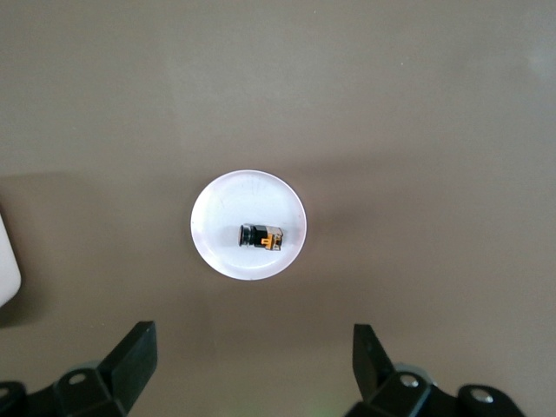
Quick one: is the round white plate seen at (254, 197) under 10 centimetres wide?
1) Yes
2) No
2
